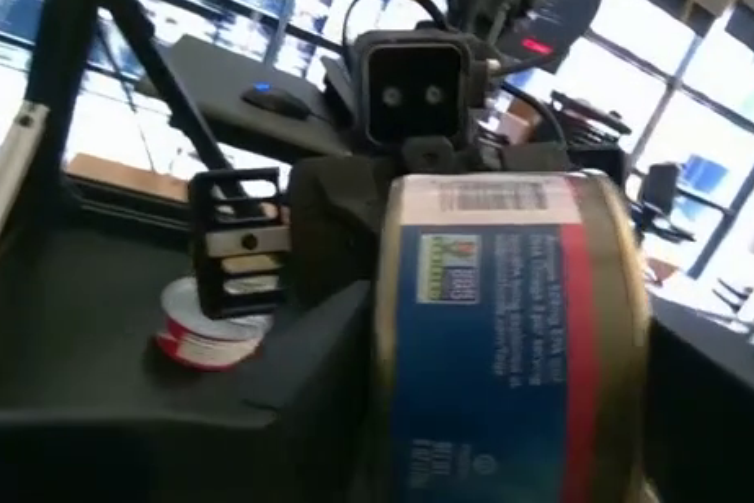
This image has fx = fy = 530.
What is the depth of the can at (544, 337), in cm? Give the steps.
Actual span ≈ 4.3 cm
Edge pixels: (374, 337), (647, 337)
Span in the image = 647 - 374 = 273 px
Depth = focal length × actual span / span in the image = 530 × 4.3 / 273 = 8.3 cm
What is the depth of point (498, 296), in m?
0.084
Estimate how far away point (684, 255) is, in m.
4.571
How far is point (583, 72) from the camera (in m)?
3.954
